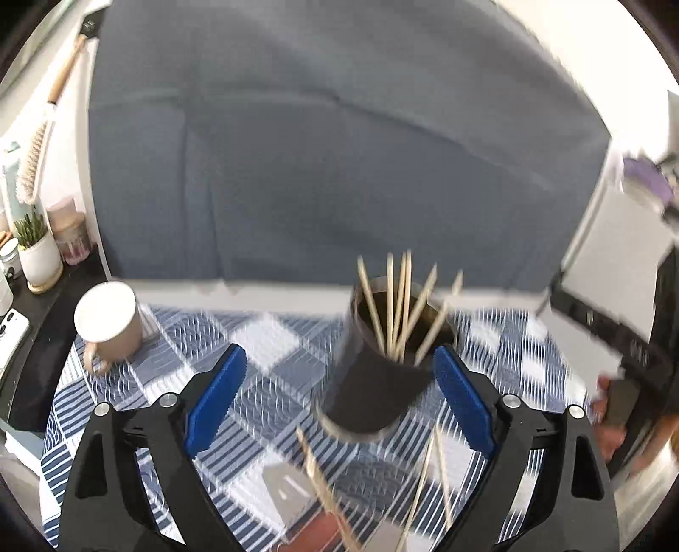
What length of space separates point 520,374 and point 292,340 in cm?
44.6

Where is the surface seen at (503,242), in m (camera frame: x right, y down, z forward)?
(0.369, -0.077, 0.501)

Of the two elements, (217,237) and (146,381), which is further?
(217,237)

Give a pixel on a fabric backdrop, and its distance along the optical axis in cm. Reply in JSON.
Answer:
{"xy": [340, 170], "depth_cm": 34.5}

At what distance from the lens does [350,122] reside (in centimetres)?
30.4

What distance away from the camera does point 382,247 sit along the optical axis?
0.44m

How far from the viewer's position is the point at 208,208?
0.34 meters

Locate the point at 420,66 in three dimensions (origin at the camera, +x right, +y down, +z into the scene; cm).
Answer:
(11.4, -29.4, 26.4)

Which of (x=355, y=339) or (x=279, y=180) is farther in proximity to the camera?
(x=279, y=180)

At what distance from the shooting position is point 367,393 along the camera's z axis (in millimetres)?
209

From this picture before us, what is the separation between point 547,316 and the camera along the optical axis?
715 millimetres

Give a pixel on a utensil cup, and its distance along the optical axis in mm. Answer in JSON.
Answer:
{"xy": [374, 378], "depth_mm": 197}

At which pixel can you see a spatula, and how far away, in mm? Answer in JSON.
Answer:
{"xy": [293, 488], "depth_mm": 203}

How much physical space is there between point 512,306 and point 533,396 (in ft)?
1.23

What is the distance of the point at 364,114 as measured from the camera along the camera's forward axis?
0.30 m

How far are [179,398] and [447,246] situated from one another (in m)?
0.49

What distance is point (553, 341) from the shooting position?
505 mm

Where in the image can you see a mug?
[108,319]

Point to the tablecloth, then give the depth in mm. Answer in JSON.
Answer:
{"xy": [272, 340], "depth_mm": 363}

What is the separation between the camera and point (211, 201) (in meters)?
0.33

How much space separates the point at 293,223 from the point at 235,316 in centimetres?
16.9

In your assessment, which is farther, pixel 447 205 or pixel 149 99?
pixel 447 205
